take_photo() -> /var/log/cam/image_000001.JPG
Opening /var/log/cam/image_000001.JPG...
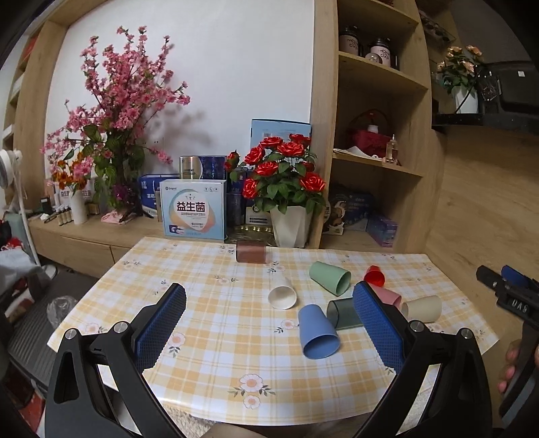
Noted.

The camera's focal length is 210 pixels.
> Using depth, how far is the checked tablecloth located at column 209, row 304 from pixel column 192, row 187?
Approx. 473 millimeters
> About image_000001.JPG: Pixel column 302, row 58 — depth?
Approx. 790 millimeters
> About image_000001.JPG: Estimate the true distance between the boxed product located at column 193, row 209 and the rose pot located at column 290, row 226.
Approx. 383 millimeters
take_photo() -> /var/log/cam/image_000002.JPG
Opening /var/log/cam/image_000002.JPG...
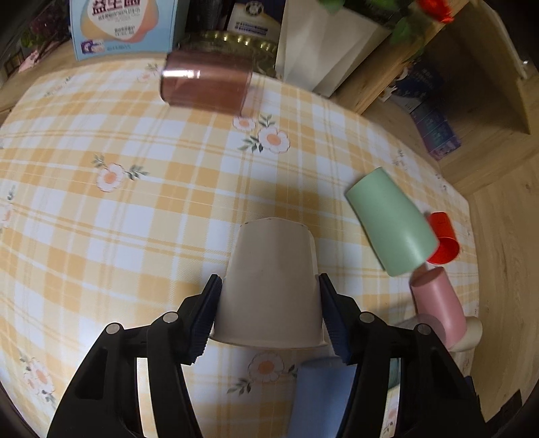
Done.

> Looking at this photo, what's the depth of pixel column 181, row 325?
Approx. 67 millimeters
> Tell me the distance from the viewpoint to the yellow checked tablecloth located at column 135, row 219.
Approx. 145 millimeters
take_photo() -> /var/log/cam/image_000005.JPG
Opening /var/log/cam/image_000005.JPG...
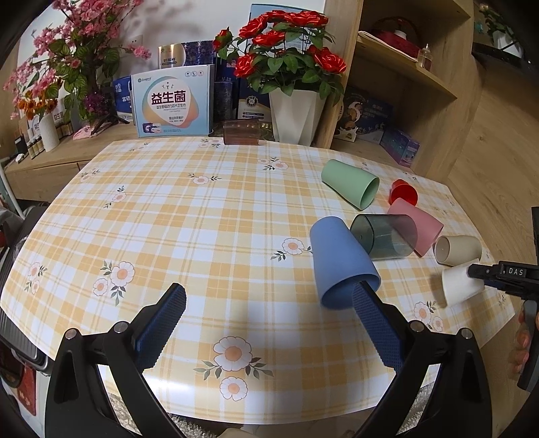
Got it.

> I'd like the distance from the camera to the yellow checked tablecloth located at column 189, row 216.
Approx. 303 millimeters
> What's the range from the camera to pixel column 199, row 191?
Approx. 349 millimeters
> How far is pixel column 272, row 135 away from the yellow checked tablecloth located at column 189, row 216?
Approx. 427 millimeters
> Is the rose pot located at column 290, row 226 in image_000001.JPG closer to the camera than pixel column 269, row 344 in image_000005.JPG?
No
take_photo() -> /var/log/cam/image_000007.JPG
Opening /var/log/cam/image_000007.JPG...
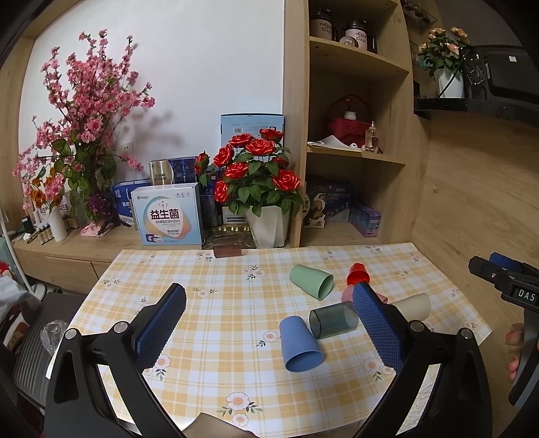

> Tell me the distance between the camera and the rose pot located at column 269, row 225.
Approx. 697 millimeters
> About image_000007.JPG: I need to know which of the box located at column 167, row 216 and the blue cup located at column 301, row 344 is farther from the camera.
The box
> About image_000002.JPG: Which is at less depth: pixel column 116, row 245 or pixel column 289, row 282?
Pixel column 289, row 282
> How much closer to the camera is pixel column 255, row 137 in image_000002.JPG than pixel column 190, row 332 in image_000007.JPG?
176 millimeters
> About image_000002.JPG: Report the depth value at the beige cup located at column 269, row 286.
Approx. 89 millimeters
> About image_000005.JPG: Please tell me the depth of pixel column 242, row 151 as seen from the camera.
Approx. 480 millimeters
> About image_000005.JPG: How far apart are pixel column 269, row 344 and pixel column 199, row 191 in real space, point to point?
Approx. 271 millimeters
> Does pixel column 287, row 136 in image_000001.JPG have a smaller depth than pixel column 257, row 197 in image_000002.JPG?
No
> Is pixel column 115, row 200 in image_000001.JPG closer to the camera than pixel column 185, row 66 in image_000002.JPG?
No
